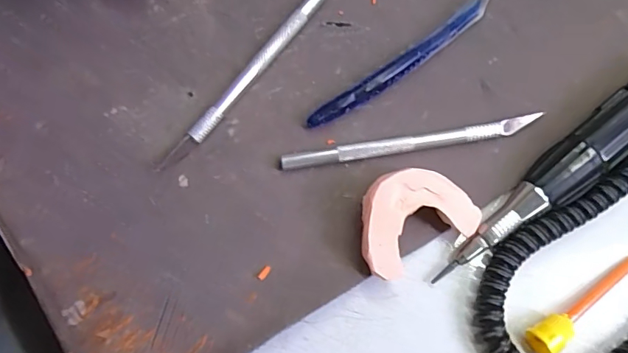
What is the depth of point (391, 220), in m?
0.21
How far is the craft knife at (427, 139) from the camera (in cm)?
23.6
